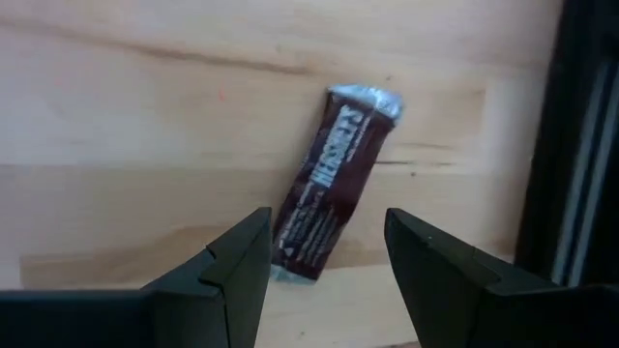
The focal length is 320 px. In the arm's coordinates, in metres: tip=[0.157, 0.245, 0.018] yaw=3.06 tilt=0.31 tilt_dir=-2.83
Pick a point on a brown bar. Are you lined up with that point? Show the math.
Brown bar: pixel (329, 198)
Spot straight below the gripper: (320, 207)
Error right in the picture: about 0.004 m
Error up in the picture: about 0.003 m
Picture right, in the arm's axes = (cos(yaw), sin(yaw)) = (cos(3.06), sin(3.06)) = (-0.997, 0.082)
Picture up, in the arm's axes = (-sin(yaw), cos(yaw)) = (-0.082, -0.997)
Move = error right * picture right + error up * picture up = 0.004 * (-0.997, 0.082) + 0.003 * (-0.082, -0.997) = (-0.004, -0.003) m
New position = tip + move = (0.157, 0.245) + (-0.004, -0.003) = (0.153, 0.242) m
Distance to move = sqrt((-0.004)^2 + (-0.003)^2) = 0.005 m
Lined up (within 0.02 m)? 0.005 < 0.02, so yes
